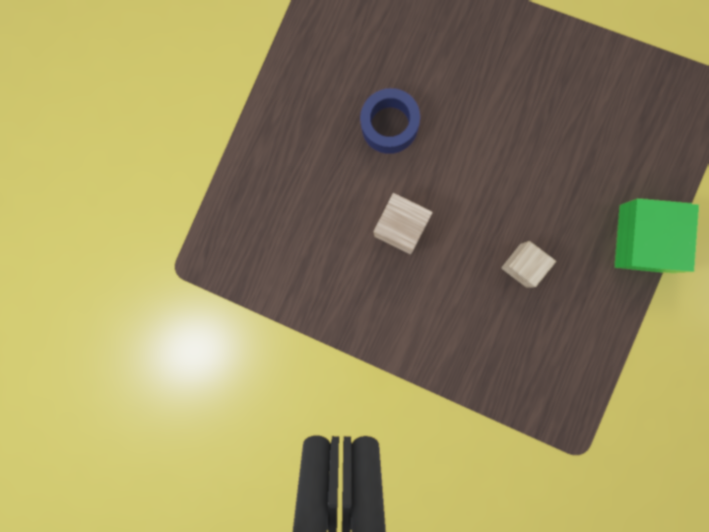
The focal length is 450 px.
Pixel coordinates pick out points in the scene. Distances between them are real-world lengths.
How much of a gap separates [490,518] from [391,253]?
224mm

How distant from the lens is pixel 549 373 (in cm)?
35.6

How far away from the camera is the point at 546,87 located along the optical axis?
0.368 m

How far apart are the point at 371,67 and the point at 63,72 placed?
0.905 feet

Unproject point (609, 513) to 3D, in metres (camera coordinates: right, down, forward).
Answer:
(0.198, 0.192, 0.347)

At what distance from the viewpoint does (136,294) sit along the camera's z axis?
1.260ft

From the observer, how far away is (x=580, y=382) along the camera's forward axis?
354mm

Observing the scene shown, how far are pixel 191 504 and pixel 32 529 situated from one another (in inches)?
5.56

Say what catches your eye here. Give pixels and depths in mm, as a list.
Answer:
- block (657, 235): 331 mm
- cube (402, 224): 338 mm

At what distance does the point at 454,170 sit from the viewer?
0.370 metres

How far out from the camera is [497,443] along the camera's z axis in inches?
14.02

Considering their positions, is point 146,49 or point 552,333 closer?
point 552,333

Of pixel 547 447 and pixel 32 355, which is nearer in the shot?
pixel 547 447

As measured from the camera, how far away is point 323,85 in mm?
382

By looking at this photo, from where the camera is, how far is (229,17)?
39.2 centimetres

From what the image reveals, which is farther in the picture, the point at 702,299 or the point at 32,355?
the point at 32,355

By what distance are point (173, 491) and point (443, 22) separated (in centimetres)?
45.4

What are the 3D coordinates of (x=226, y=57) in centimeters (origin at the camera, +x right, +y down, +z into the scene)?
(-11.1, -18.2, 39.0)
